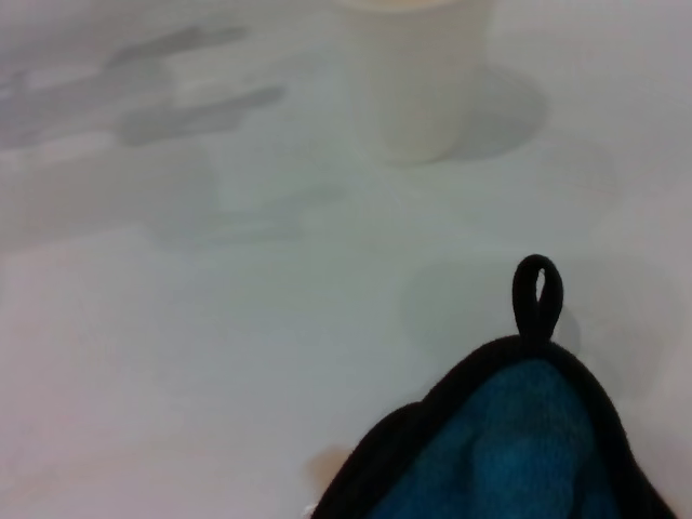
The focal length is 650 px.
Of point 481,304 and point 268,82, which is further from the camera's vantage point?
point 268,82

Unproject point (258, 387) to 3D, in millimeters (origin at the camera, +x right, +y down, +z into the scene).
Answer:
(-35, 46, 241)

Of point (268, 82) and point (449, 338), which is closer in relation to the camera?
point (449, 338)

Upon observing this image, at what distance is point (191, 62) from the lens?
35.8cm

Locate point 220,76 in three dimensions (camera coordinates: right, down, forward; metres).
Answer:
(-0.070, -0.098, 0.348)

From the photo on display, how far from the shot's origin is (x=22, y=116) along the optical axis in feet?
1.12

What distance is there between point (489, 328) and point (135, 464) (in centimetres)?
13.6

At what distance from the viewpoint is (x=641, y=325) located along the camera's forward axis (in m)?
0.25

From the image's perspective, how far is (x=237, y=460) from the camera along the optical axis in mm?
227

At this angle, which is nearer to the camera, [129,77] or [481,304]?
[481,304]

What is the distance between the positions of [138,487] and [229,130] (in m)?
0.17

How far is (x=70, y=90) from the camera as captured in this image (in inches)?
13.89

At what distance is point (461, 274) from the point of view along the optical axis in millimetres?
263

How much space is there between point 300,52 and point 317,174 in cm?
9.1

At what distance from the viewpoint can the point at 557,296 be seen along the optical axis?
0.25m

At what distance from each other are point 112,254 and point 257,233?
0.204ft

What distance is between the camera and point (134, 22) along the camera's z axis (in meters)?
0.39

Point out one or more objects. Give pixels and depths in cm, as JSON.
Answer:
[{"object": "cup", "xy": [416, 76], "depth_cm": 26.2}]
